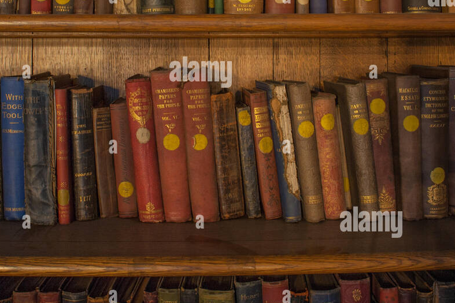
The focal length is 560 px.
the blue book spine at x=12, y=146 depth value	77.0 centimeters
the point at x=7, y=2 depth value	75.5 centimeters
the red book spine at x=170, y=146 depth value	75.7 centimeters
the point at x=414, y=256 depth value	68.9 centimeters
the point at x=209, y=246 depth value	70.8 centimeters
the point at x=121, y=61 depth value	90.9 centimeters
